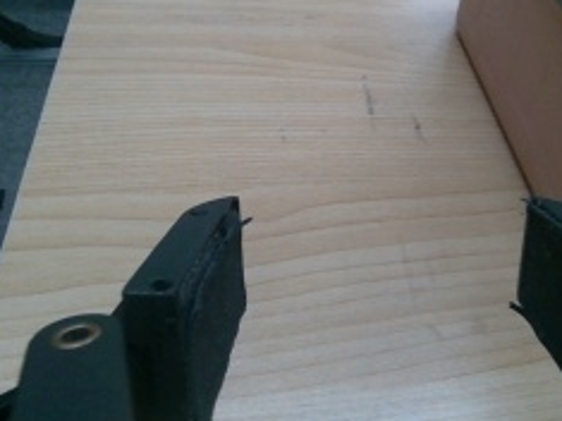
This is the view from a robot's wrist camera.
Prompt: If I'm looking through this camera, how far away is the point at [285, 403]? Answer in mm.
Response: That's 163 mm.

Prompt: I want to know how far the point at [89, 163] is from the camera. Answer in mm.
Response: It's 226 mm away.

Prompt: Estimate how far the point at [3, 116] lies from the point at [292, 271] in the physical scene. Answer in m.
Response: Estimated: 1.094 m.

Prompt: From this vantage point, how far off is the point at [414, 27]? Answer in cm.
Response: About 29.3 cm.

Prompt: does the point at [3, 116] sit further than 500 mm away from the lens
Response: yes

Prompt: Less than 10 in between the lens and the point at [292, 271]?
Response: yes

